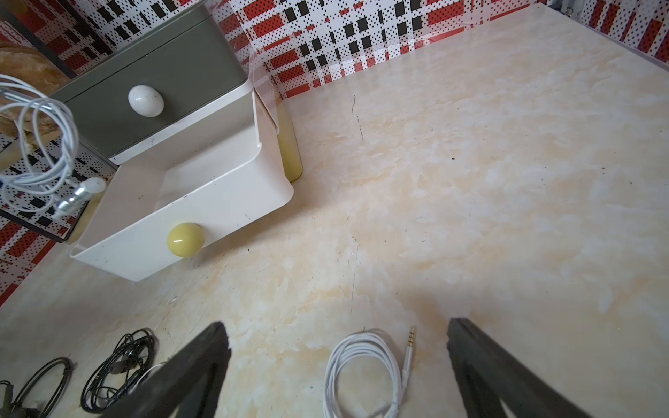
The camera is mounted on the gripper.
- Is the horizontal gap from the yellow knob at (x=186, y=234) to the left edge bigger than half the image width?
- No
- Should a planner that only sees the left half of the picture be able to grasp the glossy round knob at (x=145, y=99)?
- Yes
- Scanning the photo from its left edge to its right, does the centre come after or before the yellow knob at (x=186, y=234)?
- After
